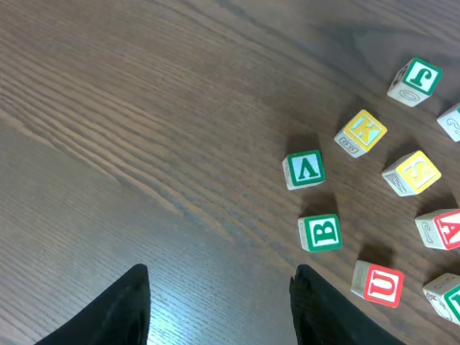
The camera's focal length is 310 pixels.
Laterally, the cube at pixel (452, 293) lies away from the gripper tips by 19.9 centimeters to the right.
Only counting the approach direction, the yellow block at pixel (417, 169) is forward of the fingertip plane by 18.2 centimeters.
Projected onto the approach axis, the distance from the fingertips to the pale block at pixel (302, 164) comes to 18.9 centimeters.
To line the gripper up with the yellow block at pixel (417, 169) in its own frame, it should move 18.0 centimeters to the right and 4.7 centimeters down.
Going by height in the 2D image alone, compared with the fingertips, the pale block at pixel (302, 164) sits higher.
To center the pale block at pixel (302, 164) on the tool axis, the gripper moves 7.7 centimeters to the right and 4.6 centimeters down.
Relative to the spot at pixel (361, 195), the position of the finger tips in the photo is lower.
